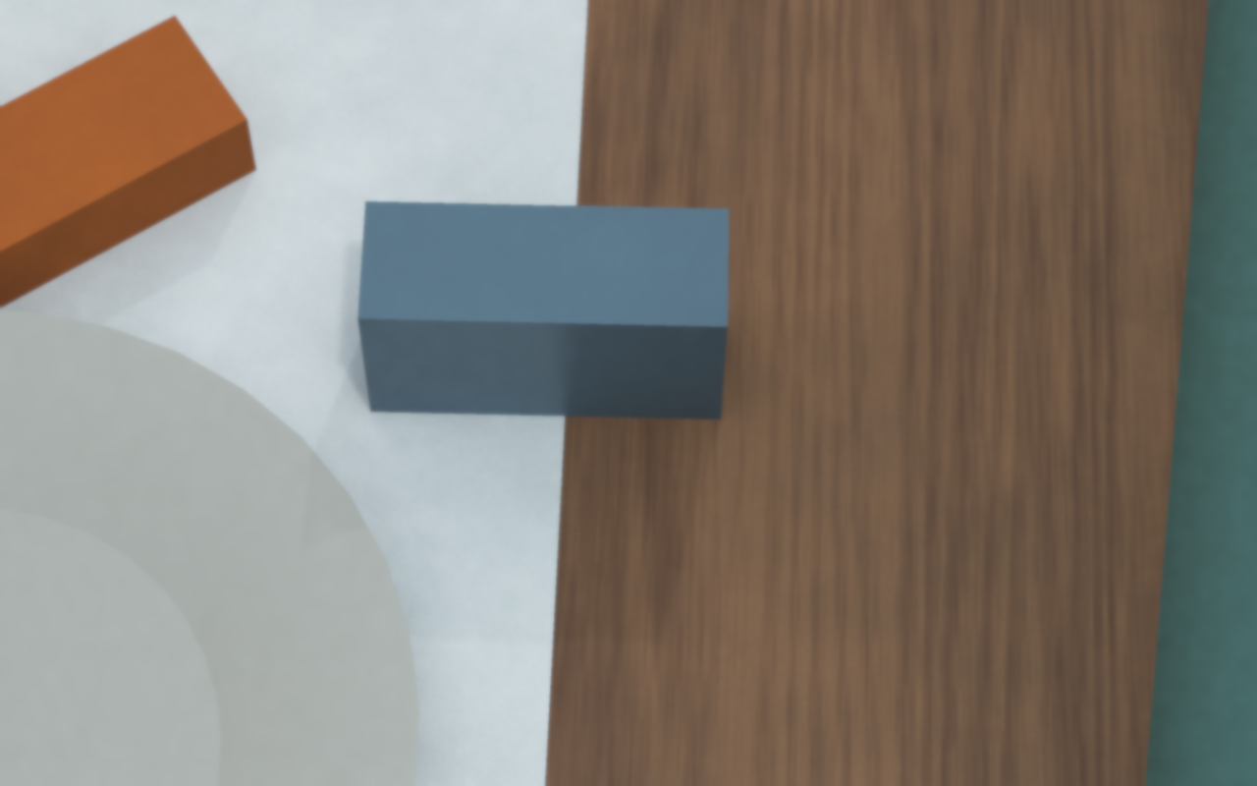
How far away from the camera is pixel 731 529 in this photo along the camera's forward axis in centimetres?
82.4

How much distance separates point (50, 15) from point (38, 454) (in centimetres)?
13.3

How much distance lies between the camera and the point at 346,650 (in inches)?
31.26

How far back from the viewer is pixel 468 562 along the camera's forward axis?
2.689ft

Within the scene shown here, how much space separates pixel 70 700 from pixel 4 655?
0.02 metres

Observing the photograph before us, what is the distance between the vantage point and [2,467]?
822 mm

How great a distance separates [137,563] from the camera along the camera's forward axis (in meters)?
0.81

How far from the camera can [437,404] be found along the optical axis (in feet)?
2.73

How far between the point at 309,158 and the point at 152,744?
0.541 ft

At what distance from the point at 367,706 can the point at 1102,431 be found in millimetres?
196

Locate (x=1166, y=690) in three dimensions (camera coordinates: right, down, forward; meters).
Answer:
(0.124, 0.069, 0.778)

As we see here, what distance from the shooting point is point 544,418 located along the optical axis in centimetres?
83.7

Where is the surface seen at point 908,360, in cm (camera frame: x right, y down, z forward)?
(7.0, -0.8, 84.5)

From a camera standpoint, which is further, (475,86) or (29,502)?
(475,86)

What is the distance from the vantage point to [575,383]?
0.82 metres

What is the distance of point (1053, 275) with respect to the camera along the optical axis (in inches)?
33.70

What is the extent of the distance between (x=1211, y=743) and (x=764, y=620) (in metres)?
0.15

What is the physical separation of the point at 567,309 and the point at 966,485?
0.11m

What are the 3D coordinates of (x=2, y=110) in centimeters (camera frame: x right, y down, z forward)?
(-15.7, -7.1, 84.6)

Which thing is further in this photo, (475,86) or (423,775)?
(475,86)
